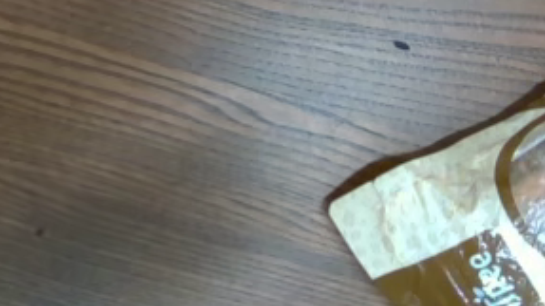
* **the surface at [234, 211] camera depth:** 318 millimeters
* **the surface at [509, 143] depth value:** 302 millimeters
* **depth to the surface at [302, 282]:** 326 millimeters
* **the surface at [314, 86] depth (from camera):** 317 millimeters
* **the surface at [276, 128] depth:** 316 millimeters
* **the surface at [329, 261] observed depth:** 327 millimeters
